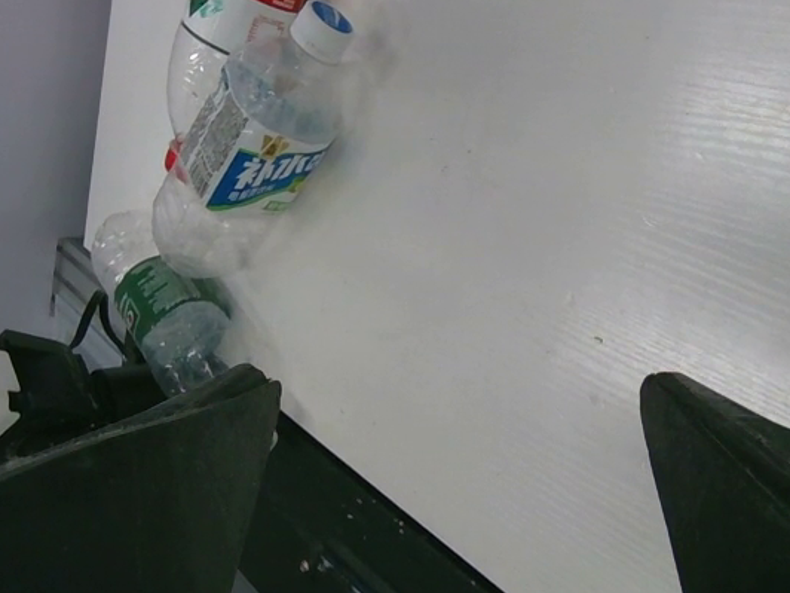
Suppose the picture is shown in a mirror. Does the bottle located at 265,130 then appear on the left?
no
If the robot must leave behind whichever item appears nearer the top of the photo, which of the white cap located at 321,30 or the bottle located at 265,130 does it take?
the bottle
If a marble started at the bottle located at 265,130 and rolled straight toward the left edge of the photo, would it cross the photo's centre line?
no
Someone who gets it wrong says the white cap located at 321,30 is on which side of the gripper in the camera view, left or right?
right
